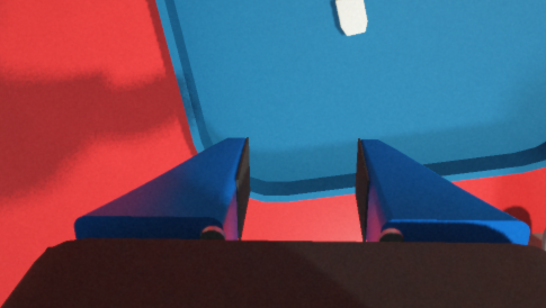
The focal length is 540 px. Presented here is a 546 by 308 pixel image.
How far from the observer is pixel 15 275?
438 millimetres

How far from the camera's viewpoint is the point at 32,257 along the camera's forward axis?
42.9 centimetres

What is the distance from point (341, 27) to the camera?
0.319 metres

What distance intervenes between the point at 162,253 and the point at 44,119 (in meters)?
0.311

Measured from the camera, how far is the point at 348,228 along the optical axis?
1.299ft

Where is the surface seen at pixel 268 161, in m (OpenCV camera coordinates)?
(-0.003, 0.005, 0.372)

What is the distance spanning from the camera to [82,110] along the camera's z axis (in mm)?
369

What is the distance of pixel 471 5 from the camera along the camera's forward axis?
1.028ft

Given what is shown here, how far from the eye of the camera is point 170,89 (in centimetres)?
35.7

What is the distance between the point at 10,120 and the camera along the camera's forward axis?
377mm

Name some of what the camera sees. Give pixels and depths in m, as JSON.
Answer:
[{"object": "plug", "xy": [350, 6], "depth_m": 0.312}]

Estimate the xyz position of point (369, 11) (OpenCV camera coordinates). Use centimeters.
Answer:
(5.9, -8.6, 32.0)
